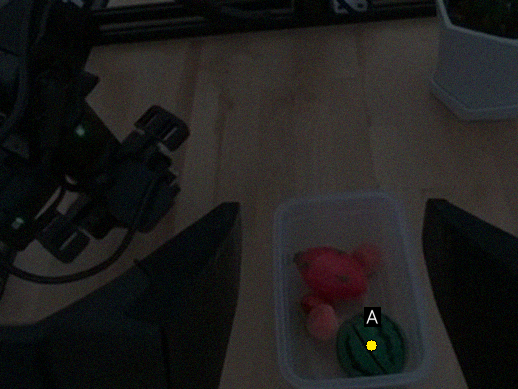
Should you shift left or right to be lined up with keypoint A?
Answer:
Right, that's it.
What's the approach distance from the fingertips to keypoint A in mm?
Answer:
Around 228 millimeters to go.
